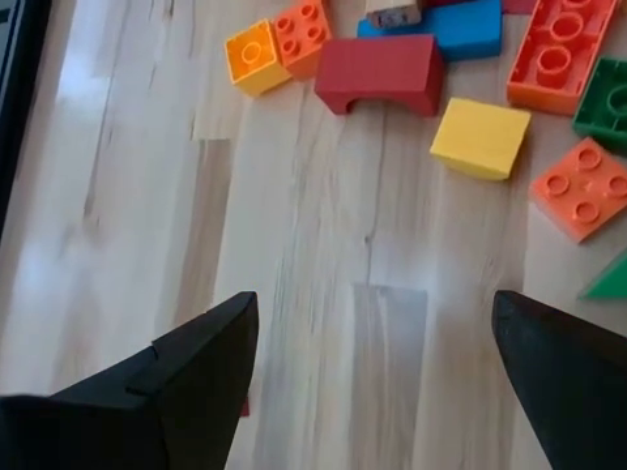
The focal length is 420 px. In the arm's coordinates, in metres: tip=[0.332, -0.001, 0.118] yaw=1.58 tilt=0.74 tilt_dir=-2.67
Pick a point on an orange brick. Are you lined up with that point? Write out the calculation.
Orange brick: pixel (585, 188)
Where the gripper would land, going straight down: (442, 338)
Offset right in the image ≈ 0.068 m
Offset up in the image ≈ 0.057 m
Image right, in the arm's axes = (cos(yaw), sin(yaw)) = (cos(1.58), sin(1.58)) = (-0.009, 1.000)
Image up, in the arm's axes = (-sin(yaw), cos(yaw)) = (-1.000, -0.009)
Move = offset right × image right + offset up × image up = 0.068 × (-0.009, 1.000) + 0.057 × (-1.000, -0.009) = (-0.058, 0.067) m
New position = tip + move = (0.332, -0.001) + (-0.058, 0.067) = (0.274, 0.066) m
Distance to move = √((-0.058)² + 0.067²) = 0.089 m
Lined up (within 0.02 m)? 0.089 ≥ 0.02, so no
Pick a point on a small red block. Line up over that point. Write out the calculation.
Small red block: pixel (388, 67)
Where the gripper would land, going straight down: (442, 338)
Offset right in the image ≈ -0.010 m
Offset up in the image ≈ 0.128 m
Image right, in the arm's axes = (cos(yaw), sin(yaw)) = (cos(1.58), sin(1.58)) = (-0.009, 1.000)
Image up, in the arm's axes = (-sin(yaw), cos(yaw)) = (-1.000, -0.009)
Move = offset right × image right + offset up × image up = -0.010 × (-0.009, 1.000) + 0.128 × (-1.000, -0.009) = (-0.128, -0.011) m
New position = tip + move = (0.332, -0.001) + (-0.128, -0.011) = (0.204, -0.012) m
Distance to move = √((-0.128)² + (-0.011)²) = 0.128 m
Lined up before moving (within 0.02 m)? 0.128 ≥ 0.02, so no
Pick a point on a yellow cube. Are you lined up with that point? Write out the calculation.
Yellow cube: pixel (481, 132)
Where the gripper would land, going straight down: (442, 338)
Offset right in the image ≈ 0.029 m
Offset up in the image ≈ 0.090 m
Image right, in the arm's axes = (cos(yaw), sin(yaw)) = (cos(1.58), sin(1.58)) = (-0.009, 1.000)
Image up, in the arm's axes = (-sin(yaw), cos(yaw)) = (-1.000, -0.009)
Move = offset right × image right + offset up × image up = 0.029 × (-0.009, 1.000) + 0.090 × (-1.000, -0.009) = (-0.090, 0.028) m
New position = tip + move = (0.332, -0.001) + (-0.090, 0.028) = (0.242, 0.027) m
Distance to move = √((-0.090)² + 0.028²) = 0.094 m
Lined up (within 0.02 m)? 0.094 ≥ 0.02, so no
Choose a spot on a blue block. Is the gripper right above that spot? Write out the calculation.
Blue block: pixel (464, 25)
Where the gripper would land, going straight down: (442, 338)
Offset right in the image ≈ 0.027 m
Offset up in the image ≈ 0.152 m
Image right, in the arm's axes = (cos(yaw), sin(yaw)) = (cos(1.58), sin(1.58)) = (-0.009, 1.000)
Image up, in the arm's axes = (-sin(yaw), cos(yaw)) = (-1.000, -0.009)
Move = offset right × image right + offset up × image up = 0.027 × (-0.009, 1.000) + 0.152 × (-1.000, -0.009) = (-0.152, 0.026) m
New position = tip + move = (0.332, -0.001) + (-0.152, 0.026) = (0.180, 0.025) m
Distance to move = √((-0.152)² + 0.026²) = 0.154 m
Lined up (within 0.02 m)? 0.154 ≥ 0.02, so no
